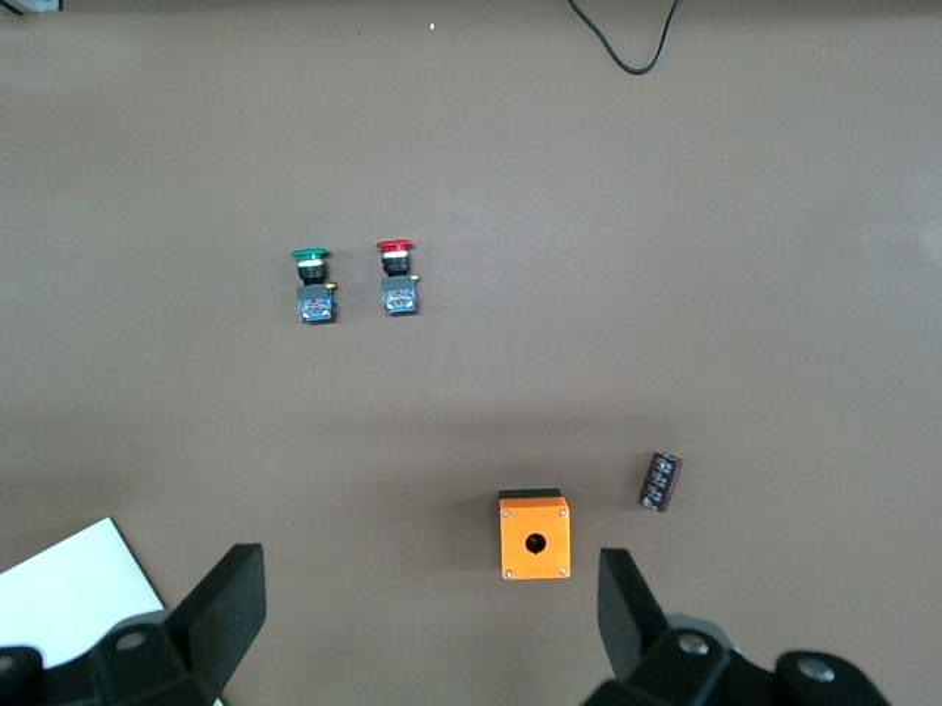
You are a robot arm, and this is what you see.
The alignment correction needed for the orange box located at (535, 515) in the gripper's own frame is 8 cm right and 16 cm down.
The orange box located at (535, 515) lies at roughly 59 cm from the camera.
